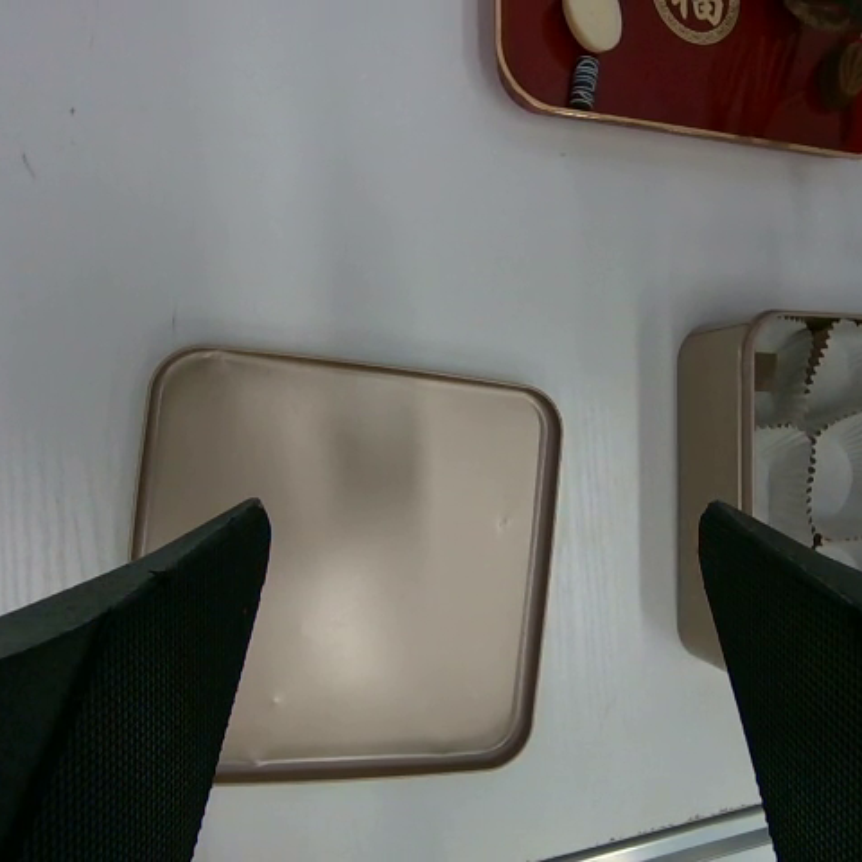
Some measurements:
Operator: Say left or right: where is the gripper relative to the smooth tan lid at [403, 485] in the picture?
Robot: right
Operator: Horizontally in the photo, is the path from the smooth tan lid to the red tray at [735, 79] to the right or to the left?
Robot: right
Operator: If the robot picked up the red tray at [735, 79] and carried it over to the smooth tan lid, would it move up or down in the image?
Robot: down
Operator: After the gripper moves 200 millimetres in its pointing direction, are the fingertips short of the point level with the red tray at [735, 79]?
Robot: yes
